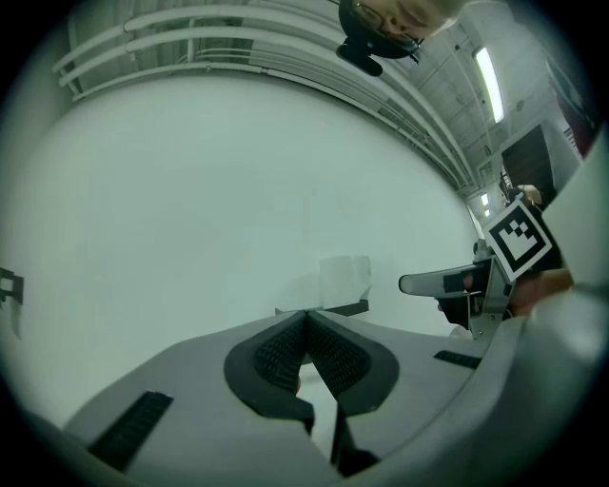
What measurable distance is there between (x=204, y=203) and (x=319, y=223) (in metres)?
0.32

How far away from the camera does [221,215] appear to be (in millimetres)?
321

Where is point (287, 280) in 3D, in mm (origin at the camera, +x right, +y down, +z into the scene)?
(-40, 91, 329)

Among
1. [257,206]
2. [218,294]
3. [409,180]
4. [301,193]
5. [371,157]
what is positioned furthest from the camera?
[409,180]

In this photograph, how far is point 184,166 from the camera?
327mm

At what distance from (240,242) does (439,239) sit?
3.837 ft

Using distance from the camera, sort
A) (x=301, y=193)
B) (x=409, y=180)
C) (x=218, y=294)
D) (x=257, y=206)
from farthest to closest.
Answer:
(x=409, y=180) > (x=301, y=193) > (x=257, y=206) > (x=218, y=294)

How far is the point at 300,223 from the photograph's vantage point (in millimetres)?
391

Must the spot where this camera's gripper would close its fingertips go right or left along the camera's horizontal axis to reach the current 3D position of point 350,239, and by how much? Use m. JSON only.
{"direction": "right", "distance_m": 0.137}

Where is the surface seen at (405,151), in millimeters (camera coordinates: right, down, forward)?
(1027, -915, 1144)

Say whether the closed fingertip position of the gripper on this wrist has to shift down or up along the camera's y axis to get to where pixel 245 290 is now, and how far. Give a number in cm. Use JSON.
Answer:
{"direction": "down", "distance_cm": 5.3}

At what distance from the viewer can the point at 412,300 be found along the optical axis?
18.90 inches

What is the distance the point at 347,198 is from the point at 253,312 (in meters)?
0.47

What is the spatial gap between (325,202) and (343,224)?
3.64 inches

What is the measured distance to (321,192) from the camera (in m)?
0.46

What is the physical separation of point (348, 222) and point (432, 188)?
1.34 metres

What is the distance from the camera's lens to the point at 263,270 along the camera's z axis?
316mm

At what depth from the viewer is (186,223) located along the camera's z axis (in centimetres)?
28.7

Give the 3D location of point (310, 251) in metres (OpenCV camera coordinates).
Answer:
(0.015, 0.027, 0.375)

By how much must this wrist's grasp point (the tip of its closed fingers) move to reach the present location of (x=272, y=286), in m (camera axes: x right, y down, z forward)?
(-0.081, 0.050, 0.203)

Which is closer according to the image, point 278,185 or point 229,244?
point 229,244

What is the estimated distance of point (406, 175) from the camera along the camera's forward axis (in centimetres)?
88.1

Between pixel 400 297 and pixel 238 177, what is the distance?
2.222 ft

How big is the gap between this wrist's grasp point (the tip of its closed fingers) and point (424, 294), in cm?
12.8

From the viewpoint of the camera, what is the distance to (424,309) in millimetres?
498

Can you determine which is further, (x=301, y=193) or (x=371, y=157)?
(x=371, y=157)

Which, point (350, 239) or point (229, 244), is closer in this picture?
point (229, 244)
